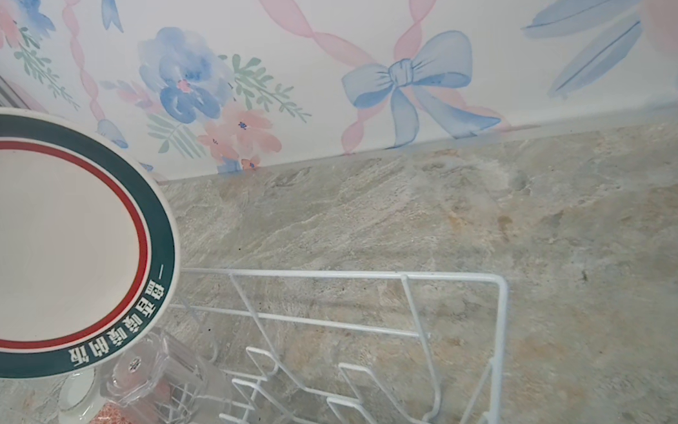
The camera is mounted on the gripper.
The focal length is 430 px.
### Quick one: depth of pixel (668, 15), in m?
0.428 m

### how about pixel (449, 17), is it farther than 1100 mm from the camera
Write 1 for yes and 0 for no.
0

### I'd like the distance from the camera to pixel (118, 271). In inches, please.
10.3 in

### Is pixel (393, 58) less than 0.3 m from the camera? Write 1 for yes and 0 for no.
0

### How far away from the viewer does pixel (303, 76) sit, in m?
0.553 m

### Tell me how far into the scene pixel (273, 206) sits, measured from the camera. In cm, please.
57.6 cm

